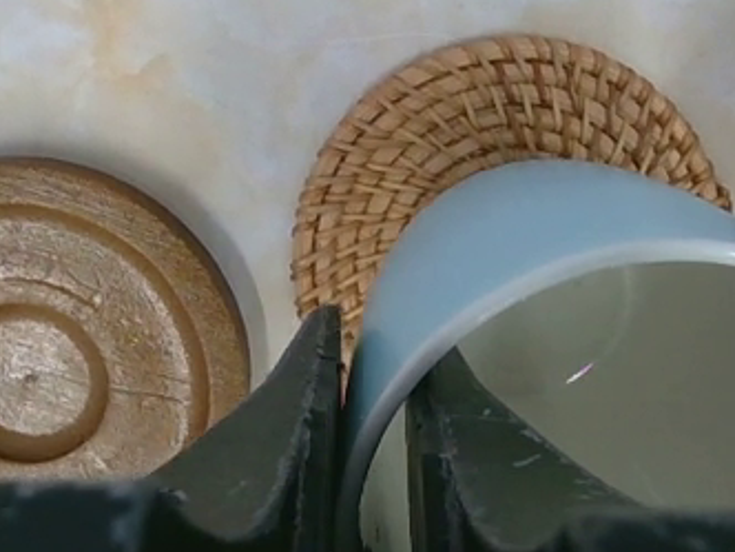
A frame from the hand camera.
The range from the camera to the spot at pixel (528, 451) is 9 centimeters.
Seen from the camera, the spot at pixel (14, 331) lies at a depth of 21 centimeters.
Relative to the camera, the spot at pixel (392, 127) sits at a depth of 20 centimeters.
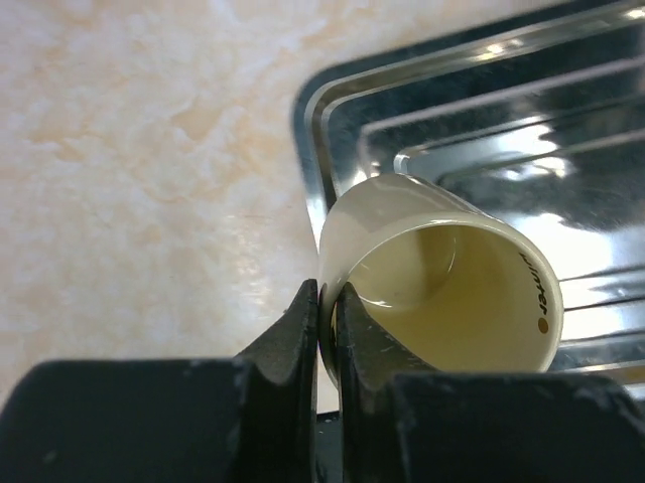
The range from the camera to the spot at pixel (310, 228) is 29 centimeters.
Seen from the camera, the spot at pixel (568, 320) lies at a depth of 27 centimeters.
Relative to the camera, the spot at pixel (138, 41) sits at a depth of 28 centimeters.
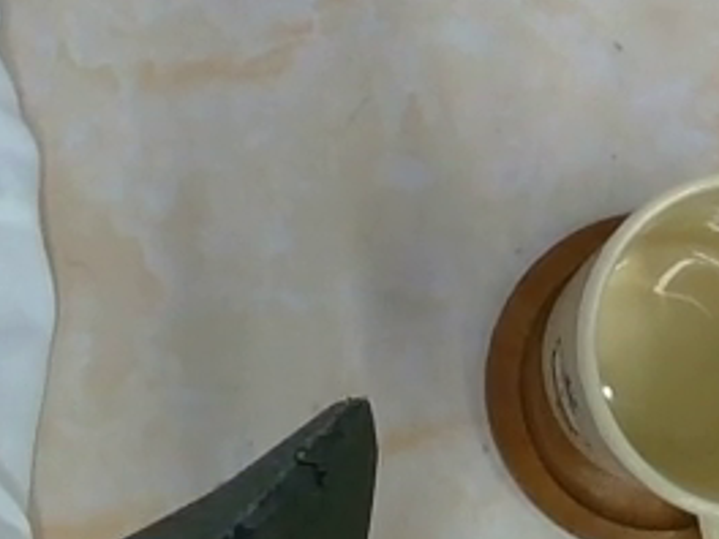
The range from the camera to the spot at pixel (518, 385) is 32 centimeters.
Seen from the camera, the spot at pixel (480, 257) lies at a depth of 34 centimeters.
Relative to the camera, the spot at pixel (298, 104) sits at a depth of 35 centimeters.
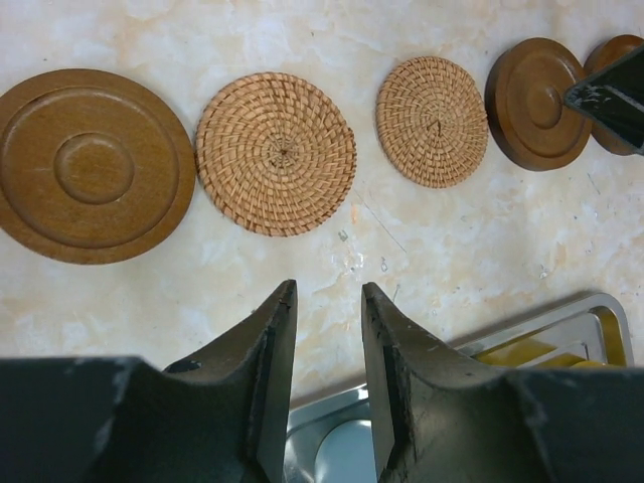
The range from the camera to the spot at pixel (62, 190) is 22 centimeters.
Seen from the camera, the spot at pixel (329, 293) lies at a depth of 27 centimeters.
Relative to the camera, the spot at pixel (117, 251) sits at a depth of 22 centimeters.
